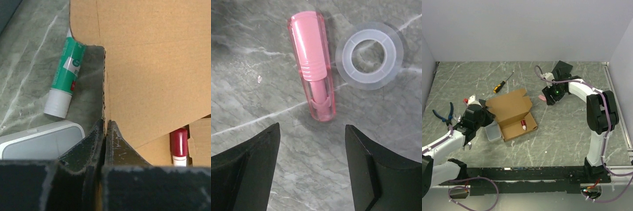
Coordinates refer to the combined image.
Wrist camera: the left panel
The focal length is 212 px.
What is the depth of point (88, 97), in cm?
21.4
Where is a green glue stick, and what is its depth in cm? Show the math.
Position in the image: (66, 74)
Endpoints: (56, 71), (76, 77)
Apparent span = sqrt((76 - 56)^2 + (77 - 71)^2) = 21 px
Real span ≈ 1.8 cm
Distance from the camera = focal length * real span / apparent span = 212 * 1.8 / 21 = 18.2 cm
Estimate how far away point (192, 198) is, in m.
0.031
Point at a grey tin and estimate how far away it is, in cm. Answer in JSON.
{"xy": [39, 144], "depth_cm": 16.7}
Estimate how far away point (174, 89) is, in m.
0.198
